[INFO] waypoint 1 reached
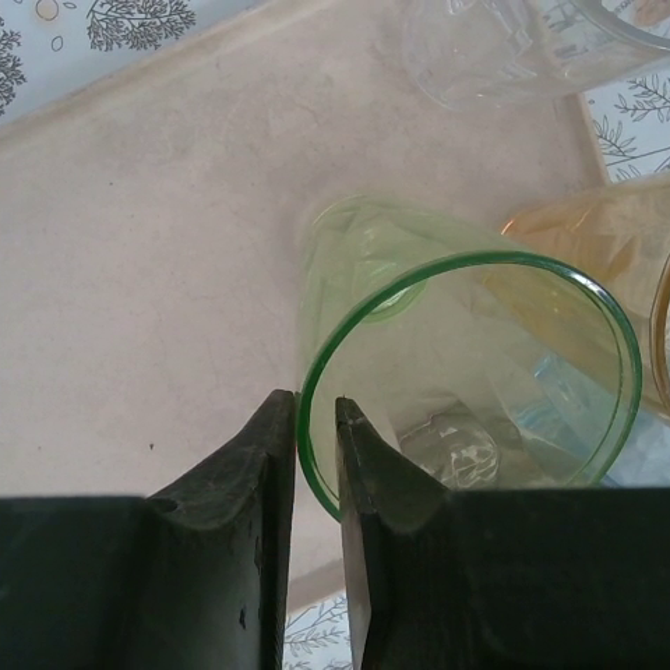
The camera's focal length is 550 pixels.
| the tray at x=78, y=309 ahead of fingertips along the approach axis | 91 millimetres. |
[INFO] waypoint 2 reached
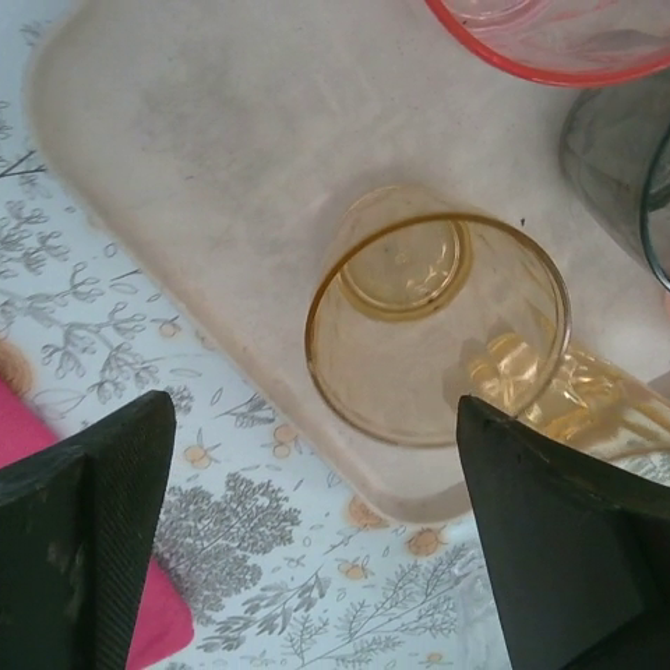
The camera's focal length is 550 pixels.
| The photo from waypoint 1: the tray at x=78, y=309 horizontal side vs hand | Left. |
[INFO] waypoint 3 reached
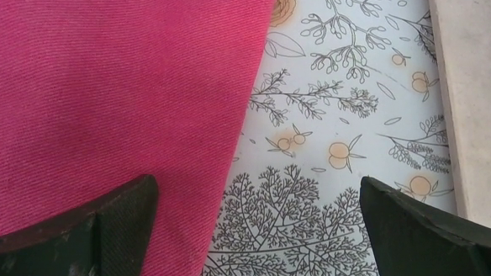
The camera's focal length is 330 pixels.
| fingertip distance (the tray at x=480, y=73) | 154 millimetres. |
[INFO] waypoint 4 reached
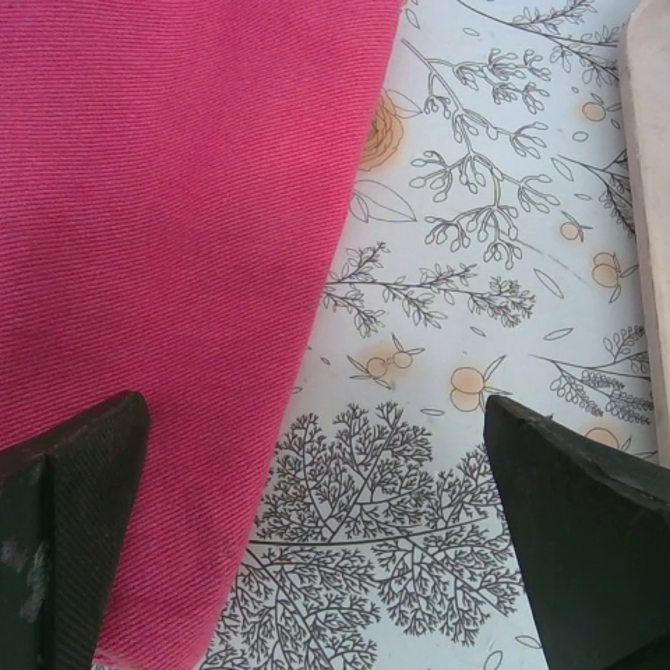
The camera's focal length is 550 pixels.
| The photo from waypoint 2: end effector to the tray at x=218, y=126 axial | 105 millimetres. |
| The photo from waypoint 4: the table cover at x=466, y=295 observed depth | 190 millimetres. |
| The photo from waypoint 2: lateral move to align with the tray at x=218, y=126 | Left 36 millimetres. |
